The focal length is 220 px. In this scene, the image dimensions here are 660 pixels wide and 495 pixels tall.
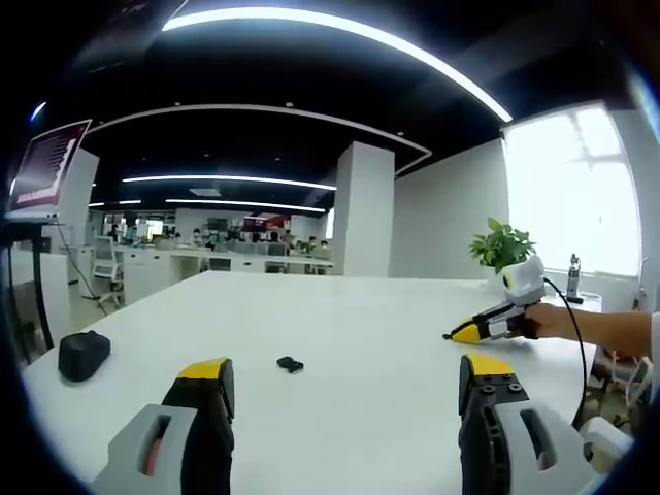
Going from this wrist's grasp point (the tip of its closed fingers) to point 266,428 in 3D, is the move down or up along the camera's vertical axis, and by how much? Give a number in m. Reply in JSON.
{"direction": "down", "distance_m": 0.085}

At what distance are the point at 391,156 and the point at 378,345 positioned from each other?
3.349m

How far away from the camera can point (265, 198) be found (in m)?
5.183

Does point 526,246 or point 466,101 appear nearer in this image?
point 526,246

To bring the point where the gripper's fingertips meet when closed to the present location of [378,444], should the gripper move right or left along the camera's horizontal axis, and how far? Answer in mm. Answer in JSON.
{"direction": "right", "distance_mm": 33}

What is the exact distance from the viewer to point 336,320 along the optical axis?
0.443m

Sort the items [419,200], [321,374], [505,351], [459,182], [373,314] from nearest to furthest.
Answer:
1. [321,374]
2. [505,351]
3. [373,314]
4. [459,182]
5. [419,200]

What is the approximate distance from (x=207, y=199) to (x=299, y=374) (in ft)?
19.724

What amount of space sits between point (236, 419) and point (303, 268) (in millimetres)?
4771

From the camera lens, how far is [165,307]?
355 mm

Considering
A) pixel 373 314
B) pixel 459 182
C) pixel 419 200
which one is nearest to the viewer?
pixel 373 314

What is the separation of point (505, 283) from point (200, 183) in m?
5.992

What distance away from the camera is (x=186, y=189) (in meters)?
4.608

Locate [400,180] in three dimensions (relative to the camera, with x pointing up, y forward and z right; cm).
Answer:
(155.1, 397.4, 120.2)

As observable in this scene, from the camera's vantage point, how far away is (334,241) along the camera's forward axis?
3.460 m

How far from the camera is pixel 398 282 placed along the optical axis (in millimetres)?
1124

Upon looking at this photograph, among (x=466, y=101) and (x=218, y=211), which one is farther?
(x=218, y=211)

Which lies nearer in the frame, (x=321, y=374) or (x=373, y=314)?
(x=321, y=374)

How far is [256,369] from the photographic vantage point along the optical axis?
221 mm

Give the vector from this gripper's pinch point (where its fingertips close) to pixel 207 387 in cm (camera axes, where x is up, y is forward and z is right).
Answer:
(-0.4, -5.5, -5.3)

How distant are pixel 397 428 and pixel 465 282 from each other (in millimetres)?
1424

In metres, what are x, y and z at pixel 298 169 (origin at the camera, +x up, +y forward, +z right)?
(1.904, 4.273, -0.858)

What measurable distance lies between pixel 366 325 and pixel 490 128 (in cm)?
296.7

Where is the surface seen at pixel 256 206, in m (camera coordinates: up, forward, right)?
(1.364, 5.194, -2.122)

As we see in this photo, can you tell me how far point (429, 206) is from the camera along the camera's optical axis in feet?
10.470

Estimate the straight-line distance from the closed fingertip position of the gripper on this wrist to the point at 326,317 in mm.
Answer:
345

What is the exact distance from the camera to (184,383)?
68 mm
